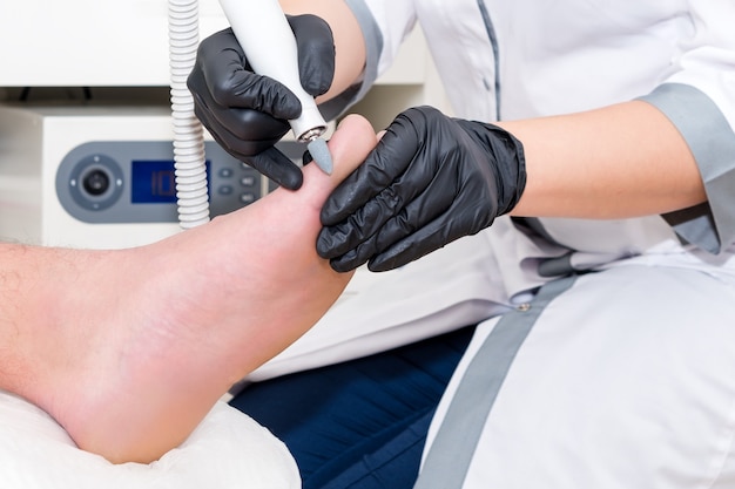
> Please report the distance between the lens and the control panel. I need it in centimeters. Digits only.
141.2
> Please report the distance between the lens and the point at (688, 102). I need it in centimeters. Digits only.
103.9
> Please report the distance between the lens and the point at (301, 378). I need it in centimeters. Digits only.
126.8
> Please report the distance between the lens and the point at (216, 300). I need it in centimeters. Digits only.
95.9
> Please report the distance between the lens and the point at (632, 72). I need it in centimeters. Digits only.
112.7
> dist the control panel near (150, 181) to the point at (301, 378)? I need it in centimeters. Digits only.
27.8
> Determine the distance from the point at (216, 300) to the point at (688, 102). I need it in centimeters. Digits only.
37.0
